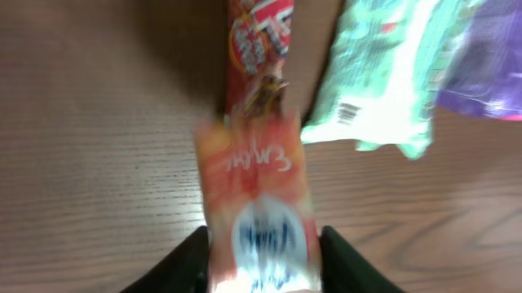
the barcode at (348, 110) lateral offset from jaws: right 2.1 inches
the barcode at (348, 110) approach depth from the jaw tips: 3.4 inches
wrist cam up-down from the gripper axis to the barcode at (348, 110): up 0.8 inches
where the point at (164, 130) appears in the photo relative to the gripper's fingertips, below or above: above
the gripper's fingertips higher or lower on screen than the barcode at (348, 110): lower
